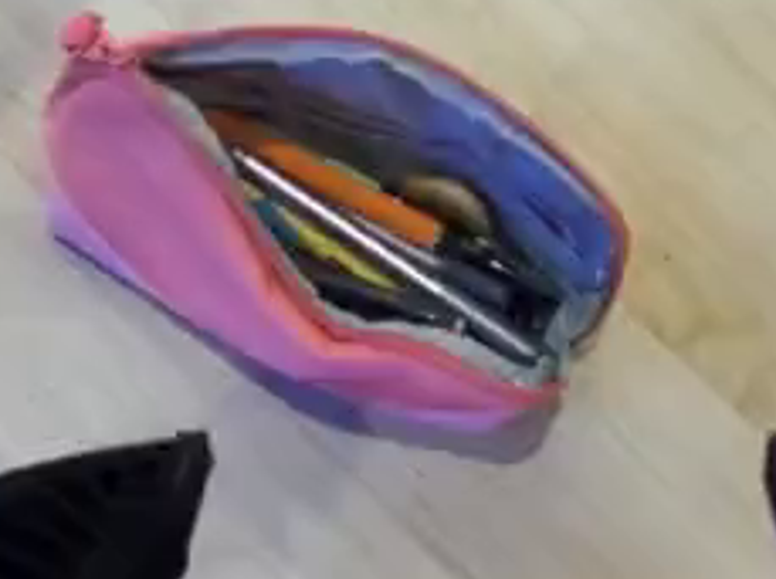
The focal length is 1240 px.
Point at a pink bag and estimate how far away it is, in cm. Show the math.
Position in the image: (343, 86)
Opposite edges: (48, 111), (608, 305)
Size in the image = √((608 - 48)² + (305 - 111)²) = 593 px
Physical size ≈ 22.3 cm
Depth = focal length × physical size / size in the image = 1240 × 22.3 / 593 = 46.6 cm
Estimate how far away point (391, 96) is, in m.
0.442
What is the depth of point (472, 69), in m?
0.555
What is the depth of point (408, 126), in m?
0.459
